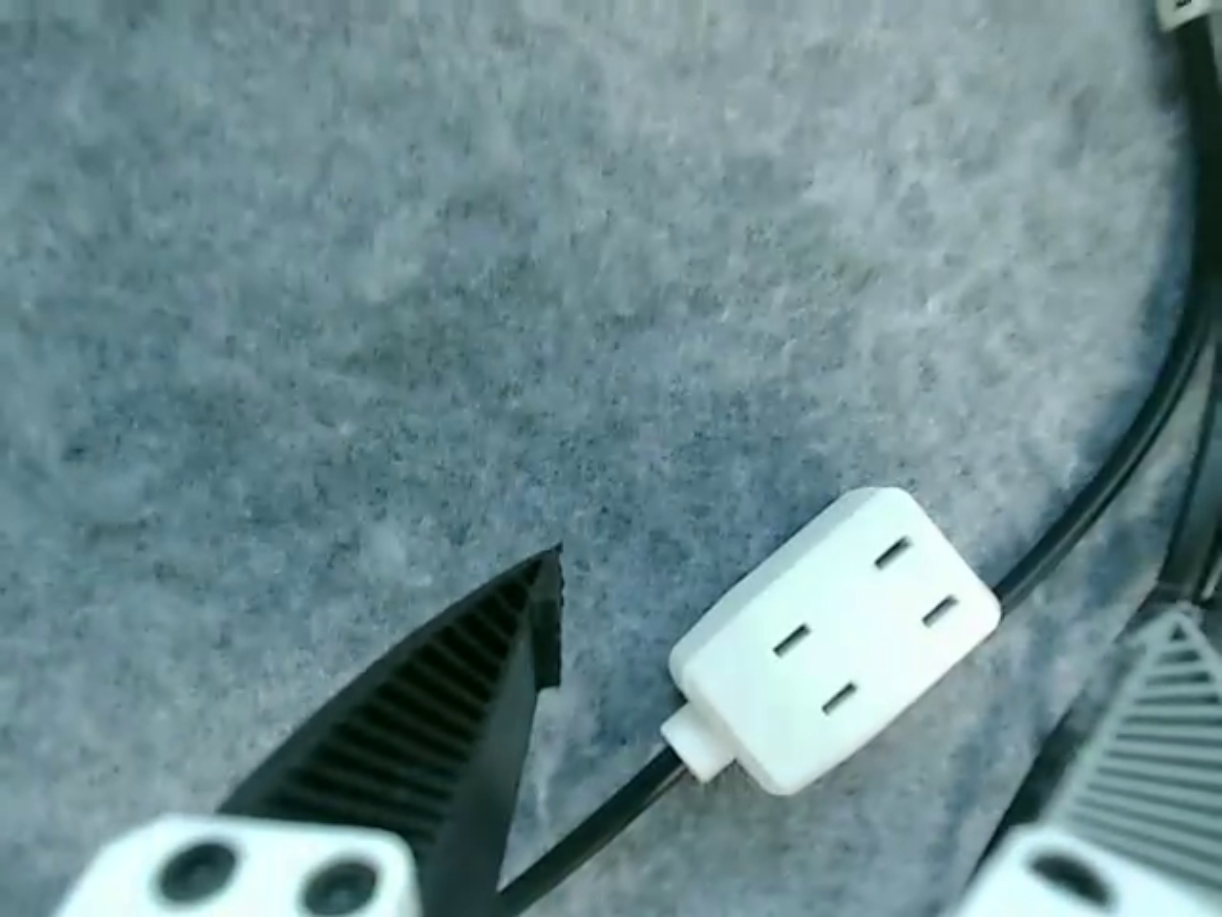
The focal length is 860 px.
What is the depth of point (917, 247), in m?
0.164
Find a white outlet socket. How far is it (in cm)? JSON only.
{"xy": [835, 642], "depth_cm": 13.8}
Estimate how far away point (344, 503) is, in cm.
19.4
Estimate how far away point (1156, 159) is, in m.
0.153
